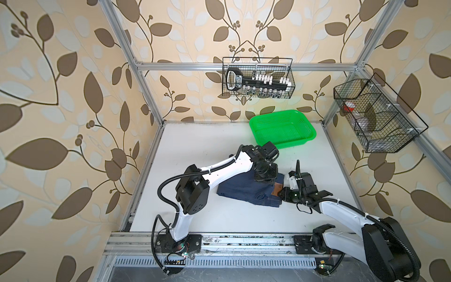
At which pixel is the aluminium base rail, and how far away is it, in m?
(128, 250), 0.741 m
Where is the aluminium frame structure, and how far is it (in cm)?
(426, 144), 58.7 cm
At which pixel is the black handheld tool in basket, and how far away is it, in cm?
(235, 80), 86.7 cm
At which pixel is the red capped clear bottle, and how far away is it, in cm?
(349, 106), 82.4 cm
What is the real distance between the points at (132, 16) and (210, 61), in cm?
38.8
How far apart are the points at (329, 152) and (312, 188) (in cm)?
48.6
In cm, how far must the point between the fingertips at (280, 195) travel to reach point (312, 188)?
22.5
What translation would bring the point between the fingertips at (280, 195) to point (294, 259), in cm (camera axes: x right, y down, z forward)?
1.4, 21.3, -17.0
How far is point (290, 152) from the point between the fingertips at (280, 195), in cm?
28.8
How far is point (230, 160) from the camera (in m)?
0.563
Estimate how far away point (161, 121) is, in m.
1.249
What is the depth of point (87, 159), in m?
0.651
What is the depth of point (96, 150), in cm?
70.1
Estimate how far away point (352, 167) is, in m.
0.999
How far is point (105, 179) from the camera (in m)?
0.750
